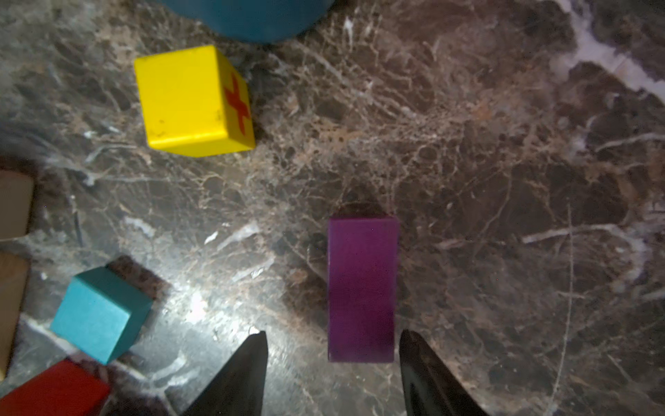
Is the gripper located left or right of the purple brick at (361, 239) in the camera view?
[A] right [B] left
B

In image coordinates, must the purple brick at (361, 239) move up or down to reach the yellow cube at (192, 88)?
[A] down [B] up
B

Tell me whether the yellow cube at (192, 88) is left or right of the purple brick at (361, 239) in the image.
[A] left [B] right
A

